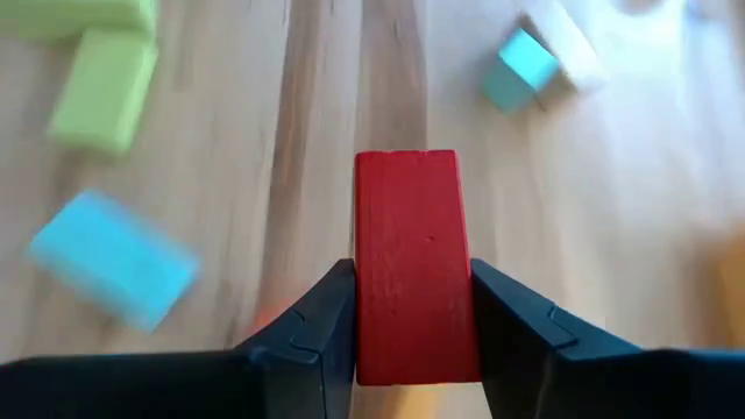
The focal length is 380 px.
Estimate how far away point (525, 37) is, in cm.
21.9
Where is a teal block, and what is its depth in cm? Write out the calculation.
Position in the image: (107, 255)
Edge pixels: (53, 218), (175, 301)
Apparent size = sqrt((175 - 53)^2 + (301 - 218)^2) = 148 px
Actual size: about 6.0 cm
Depth = focal length * actual size / apparent size = 380 * 6.0 / 148 = 15.4 cm
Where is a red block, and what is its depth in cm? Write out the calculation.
Position in the image: (414, 297)
Edge pixels: (414, 152), (418, 383)
Apparent size = sqrt((418 - 414)^2 + (383 - 152)^2) = 231 px
Actual size: about 5.9 cm
Depth = focal length * actual size / apparent size = 380 * 5.9 / 231 = 9.7 cm
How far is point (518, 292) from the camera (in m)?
0.082
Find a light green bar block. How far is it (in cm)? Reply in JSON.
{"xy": [99, 106], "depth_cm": 17.3}
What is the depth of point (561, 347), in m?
0.059
